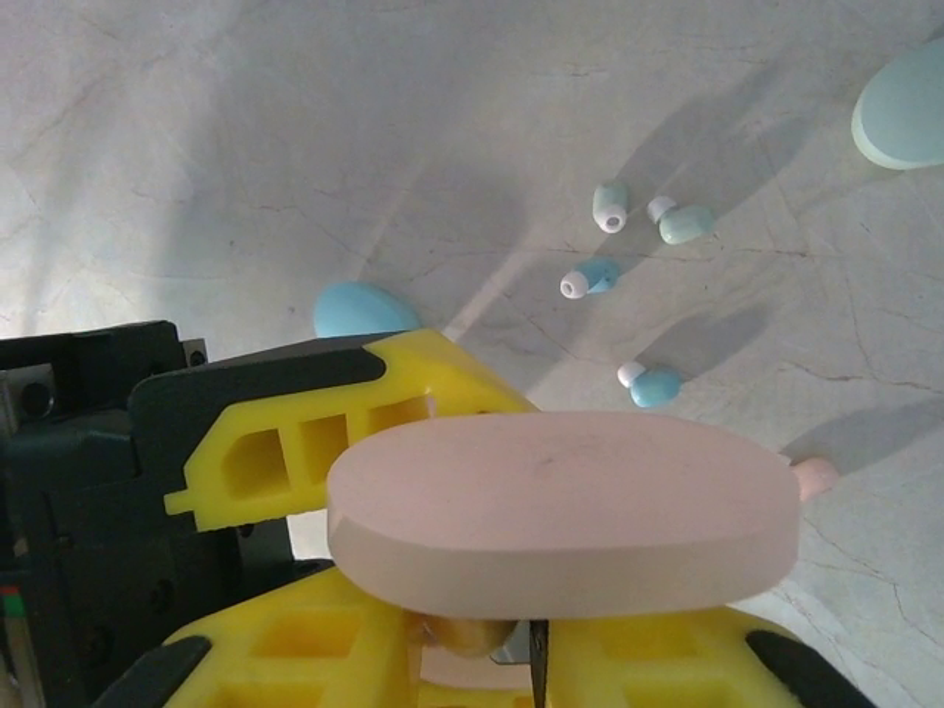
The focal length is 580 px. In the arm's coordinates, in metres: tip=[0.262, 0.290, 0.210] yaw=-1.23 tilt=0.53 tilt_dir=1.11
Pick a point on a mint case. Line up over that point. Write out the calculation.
Mint case: pixel (903, 108)
Spot straight below the gripper: (474, 574)
Error right in the picture ≈ 0.094 m
Error up in the picture ≈ 0.110 m
Picture right, in the arm's axes = (cos(yaw), sin(yaw)) = (cos(-1.23), sin(-1.23)) = (0.334, -0.942)
Picture up, in the arm's axes = (-sin(yaw), cos(yaw)) = (0.942, 0.334)
Move = error right · picture right + error up · picture up = 0.094 · (0.334, -0.942) + 0.110 · (0.942, 0.334) = (0.135, -0.052) m
New position = tip + move = (0.262, 0.290) + (0.135, -0.052) = (0.397, 0.238) m
Distance to move = √(0.135² + (-0.052)²) = 0.145 m
Lined up already (within 0.02 m)? 0.145 ≥ 0.02, so no
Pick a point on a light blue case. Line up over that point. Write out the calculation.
Light blue case: pixel (362, 310)
Spot straight below the gripper: (474, 574)
Error right in the picture ≈ -0.132 m
Error up in the picture ≈ 0.041 m
Picture right, in the arm's axes = (cos(yaw), sin(yaw)) = (cos(-1.23), sin(-1.23)) = (0.334, -0.942)
Picture up, in the arm's axes = (-sin(yaw), cos(yaw)) = (0.942, 0.334)
Move = error right · picture right + error up · picture up = -0.132 · (0.334, -0.942) + 0.041 · (0.942, 0.334) = (-0.005, 0.138) m
New position = tip + move = (0.262, 0.290) + (-0.005, 0.138) = (0.257, 0.428) m
Distance to move = √((-0.005)² + 0.138²) = 0.138 m
Lined up already (within 0.02 m)? 0.138 ≥ 0.02, so no
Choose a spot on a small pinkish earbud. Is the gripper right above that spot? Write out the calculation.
Small pinkish earbud: pixel (469, 636)
Spot straight below the gripper: (474, 574)
Error right in the picture ≈ 0.004 m
Error up in the picture ≈ -0.003 m
Picture right, in the arm's axes = (cos(yaw), sin(yaw)) = (cos(-1.23), sin(-1.23)) = (0.334, -0.942)
Picture up, in the arm's axes = (-sin(yaw), cos(yaw)) = (0.942, 0.334)
Move = error right · picture right + error up · picture up = 0.004 · (0.334, -0.942) + (-0.003) · (0.942, 0.334) = (-0.001, -0.005) m
New position = tip + move = (0.262, 0.290) + (-0.001, -0.005) = (0.261, 0.285) m
Distance to move = √((-0.001)² + (-0.005)²) = 0.005 m
Lined up (within 0.02 m)? 0.005 < 0.02, so yes
